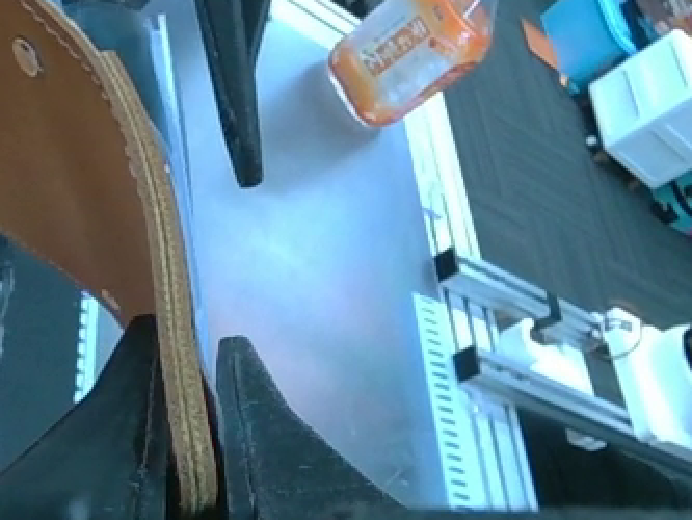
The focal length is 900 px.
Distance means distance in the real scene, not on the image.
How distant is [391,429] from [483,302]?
0.238 metres

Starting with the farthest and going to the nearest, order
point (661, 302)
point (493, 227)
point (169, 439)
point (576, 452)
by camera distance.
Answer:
point (661, 302) → point (493, 227) → point (576, 452) → point (169, 439)

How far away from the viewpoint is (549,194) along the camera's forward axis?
137.60 inches

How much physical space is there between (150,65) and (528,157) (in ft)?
11.442

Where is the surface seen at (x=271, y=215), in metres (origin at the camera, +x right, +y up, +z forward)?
(-0.066, 0.038, 0.762)

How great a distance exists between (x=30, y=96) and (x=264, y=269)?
23.75 inches

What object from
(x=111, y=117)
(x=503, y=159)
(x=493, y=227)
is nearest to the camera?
(x=111, y=117)

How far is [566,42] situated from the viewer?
14.111 ft

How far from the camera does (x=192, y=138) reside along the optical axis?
733mm

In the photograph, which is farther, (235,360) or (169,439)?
(235,360)

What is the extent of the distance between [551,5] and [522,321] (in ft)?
12.740

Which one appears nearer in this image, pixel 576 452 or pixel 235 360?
pixel 235 360

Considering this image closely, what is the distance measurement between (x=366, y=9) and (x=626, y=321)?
1.977m

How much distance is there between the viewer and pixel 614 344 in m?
1.044

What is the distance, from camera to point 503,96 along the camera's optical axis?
3641 mm

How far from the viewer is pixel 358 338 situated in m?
0.773

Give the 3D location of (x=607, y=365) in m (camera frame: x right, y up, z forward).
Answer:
(0.283, -0.115, 1.049)

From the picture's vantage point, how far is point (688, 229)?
439.4 cm

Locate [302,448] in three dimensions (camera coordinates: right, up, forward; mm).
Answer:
(-5, -19, 92)

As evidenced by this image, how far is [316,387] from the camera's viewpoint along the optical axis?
2.305 ft

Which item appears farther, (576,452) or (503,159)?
(503,159)

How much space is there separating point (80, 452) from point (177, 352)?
0.020 meters

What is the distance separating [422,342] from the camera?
2.749 feet
